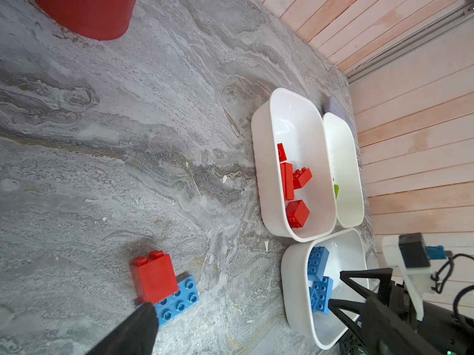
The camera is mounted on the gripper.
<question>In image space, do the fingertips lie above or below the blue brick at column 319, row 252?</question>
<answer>below</answer>
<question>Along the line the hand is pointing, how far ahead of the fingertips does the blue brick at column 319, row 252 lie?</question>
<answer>about 269 mm</answer>
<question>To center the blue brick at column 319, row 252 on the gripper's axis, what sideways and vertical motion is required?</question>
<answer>right 130 mm, then down 209 mm</answer>
